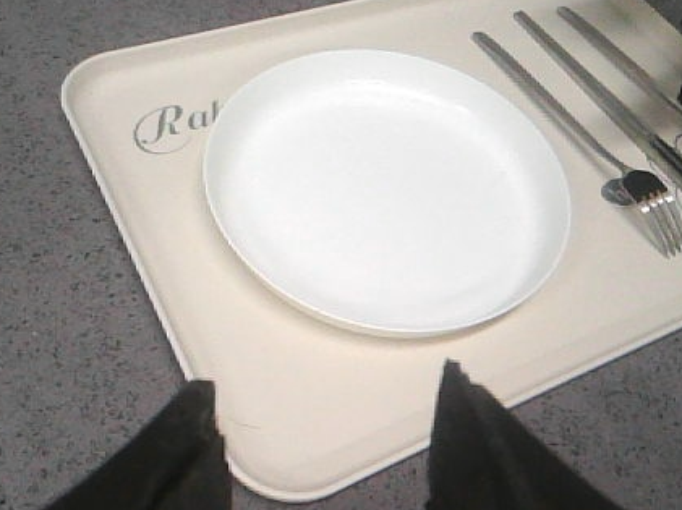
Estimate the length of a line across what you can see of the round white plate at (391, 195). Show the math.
Real span ≈ 18.1 cm
Edge pixels: (210, 135), (561, 251)
Span in pixels = sqrt((561 - 210)^2 + (251 - 135)^2) = 370 px
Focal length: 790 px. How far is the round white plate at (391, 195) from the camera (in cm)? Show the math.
Distance = focal length * real span / span in pixels = 790 * 18.1 / 370 = 38.6 cm
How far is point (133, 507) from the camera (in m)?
0.081
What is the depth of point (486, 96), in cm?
44.4
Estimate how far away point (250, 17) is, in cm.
47.9
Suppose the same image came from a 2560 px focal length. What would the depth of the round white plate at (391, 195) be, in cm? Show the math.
Distance = focal length * real span / span in pixels = 2560 * 18.1 / 370 = 125.2 cm
